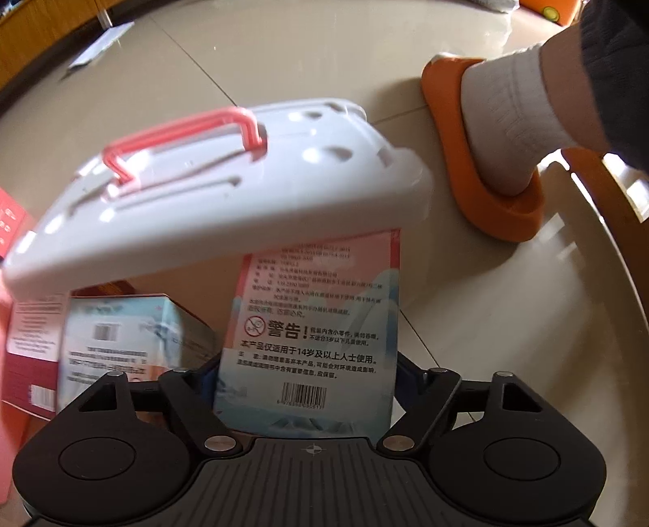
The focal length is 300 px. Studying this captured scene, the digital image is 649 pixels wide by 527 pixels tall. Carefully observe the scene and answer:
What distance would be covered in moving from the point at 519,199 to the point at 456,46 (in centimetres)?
36.3

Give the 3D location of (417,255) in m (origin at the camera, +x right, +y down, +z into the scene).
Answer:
(0.070, -0.018, 0.186)

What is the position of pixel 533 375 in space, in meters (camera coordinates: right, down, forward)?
(0.146, 0.060, 0.151)

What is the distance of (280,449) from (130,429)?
0.04m

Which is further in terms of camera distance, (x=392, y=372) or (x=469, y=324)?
(x=469, y=324)

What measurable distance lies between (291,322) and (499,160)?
190 mm

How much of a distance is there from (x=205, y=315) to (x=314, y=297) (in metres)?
0.09

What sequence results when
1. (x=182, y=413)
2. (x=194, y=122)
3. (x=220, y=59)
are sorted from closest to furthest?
(x=182, y=413) < (x=194, y=122) < (x=220, y=59)

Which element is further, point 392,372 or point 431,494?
point 392,372

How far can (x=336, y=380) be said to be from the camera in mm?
101

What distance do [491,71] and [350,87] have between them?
6.17 inches

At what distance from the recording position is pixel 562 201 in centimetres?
20.4

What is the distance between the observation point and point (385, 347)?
0.10m

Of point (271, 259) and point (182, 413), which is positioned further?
point (271, 259)

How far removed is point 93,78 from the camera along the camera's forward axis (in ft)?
1.19

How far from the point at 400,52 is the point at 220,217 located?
376 millimetres

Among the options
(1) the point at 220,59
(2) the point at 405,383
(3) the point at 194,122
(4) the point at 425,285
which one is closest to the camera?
(2) the point at 405,383

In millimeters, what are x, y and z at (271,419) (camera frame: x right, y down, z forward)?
(-13, 47, 97)

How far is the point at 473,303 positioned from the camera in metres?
0.17

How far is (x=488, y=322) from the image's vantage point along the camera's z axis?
16.6 cm

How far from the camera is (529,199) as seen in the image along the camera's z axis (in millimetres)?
178

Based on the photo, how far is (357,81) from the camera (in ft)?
0.89

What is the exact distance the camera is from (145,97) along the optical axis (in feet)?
0.96
